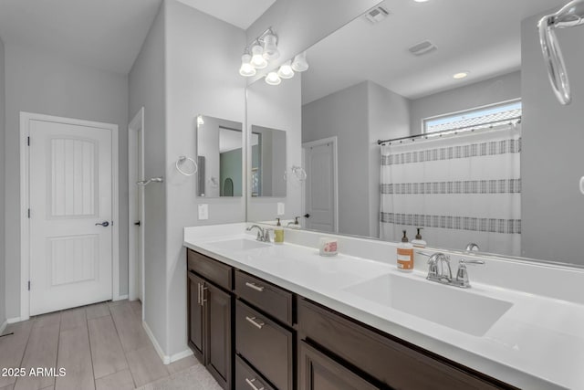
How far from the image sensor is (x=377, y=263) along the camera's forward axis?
4.67ft

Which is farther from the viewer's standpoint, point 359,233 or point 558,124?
point 359,233

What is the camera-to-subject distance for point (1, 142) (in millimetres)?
2559

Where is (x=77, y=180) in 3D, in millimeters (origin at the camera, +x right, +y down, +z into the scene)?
(-2334, -159, 3043)

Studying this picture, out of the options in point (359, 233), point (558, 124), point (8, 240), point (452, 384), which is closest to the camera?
point (452, 384)

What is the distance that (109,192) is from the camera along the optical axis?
320 cm

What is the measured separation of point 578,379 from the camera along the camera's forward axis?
20.6 inches

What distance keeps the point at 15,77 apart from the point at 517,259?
163 inches

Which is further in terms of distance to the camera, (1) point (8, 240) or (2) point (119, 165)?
(2) point (119, 165)

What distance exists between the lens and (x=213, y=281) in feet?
5.66

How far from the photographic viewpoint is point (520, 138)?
103 centimetres

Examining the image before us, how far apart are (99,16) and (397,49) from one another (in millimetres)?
2418

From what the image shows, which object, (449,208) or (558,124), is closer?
(558,124)

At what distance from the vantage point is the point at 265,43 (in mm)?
2062

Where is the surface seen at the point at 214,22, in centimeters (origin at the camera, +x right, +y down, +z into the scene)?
(-63, -141, 229)

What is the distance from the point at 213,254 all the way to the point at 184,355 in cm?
100

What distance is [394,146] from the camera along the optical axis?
142 centimetres

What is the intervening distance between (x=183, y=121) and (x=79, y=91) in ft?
6.13

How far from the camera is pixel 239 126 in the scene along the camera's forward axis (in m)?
2.42

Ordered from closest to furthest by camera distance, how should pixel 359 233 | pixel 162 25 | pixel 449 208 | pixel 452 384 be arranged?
1. pixel 452 384
2. pixel 449 208
3. pixel 359 233
4. pixel 162 25

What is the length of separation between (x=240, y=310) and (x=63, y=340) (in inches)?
78.3

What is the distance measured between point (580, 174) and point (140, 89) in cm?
323

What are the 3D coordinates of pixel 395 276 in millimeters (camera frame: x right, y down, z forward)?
(450, 353, 1218)
